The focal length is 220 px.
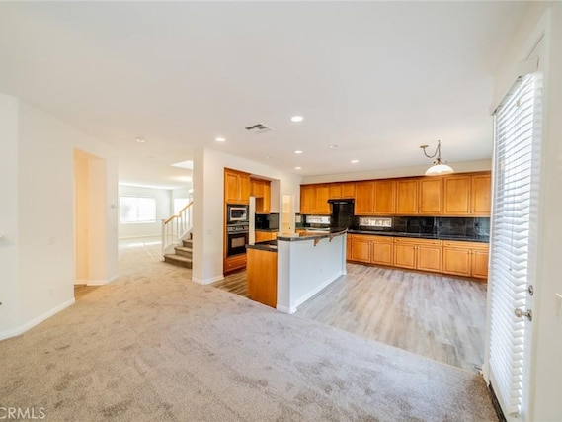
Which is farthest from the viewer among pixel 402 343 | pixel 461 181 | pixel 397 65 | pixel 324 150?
pixel 461 181

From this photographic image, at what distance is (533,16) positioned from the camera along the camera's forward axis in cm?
137

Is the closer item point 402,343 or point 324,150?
point 402,343

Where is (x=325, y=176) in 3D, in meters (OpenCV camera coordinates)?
(1.45, -1.17, 7.53)

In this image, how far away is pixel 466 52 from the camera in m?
1.77

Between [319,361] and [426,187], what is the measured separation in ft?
17.8

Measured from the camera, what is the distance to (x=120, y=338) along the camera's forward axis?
2.39m

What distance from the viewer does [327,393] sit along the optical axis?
1.80m

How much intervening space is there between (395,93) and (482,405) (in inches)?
110

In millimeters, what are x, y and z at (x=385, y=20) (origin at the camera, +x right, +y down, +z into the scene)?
(654, -1212, 1440)

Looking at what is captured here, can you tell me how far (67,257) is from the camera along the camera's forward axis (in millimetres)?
3086

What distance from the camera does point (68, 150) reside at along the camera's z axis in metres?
3.05

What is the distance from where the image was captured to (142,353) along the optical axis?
2.16m

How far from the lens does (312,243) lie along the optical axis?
3.84 meters

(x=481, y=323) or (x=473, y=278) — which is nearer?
(x=481, y=323)

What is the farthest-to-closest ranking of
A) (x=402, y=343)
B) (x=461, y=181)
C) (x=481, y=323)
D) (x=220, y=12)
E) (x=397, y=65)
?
(x=461, y=181) > (x=481, y=323) > (x=402, y=343) > (x=397, y=65) > (x=220, y=12)

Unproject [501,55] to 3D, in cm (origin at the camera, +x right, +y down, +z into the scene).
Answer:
(169, -120, 182)

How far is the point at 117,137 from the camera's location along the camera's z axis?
360 cm

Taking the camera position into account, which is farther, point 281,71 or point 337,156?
point 337,156

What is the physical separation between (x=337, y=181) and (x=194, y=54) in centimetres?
606

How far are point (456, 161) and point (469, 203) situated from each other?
1.04 m

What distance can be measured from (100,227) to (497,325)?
5.66 m

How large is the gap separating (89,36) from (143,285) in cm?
400
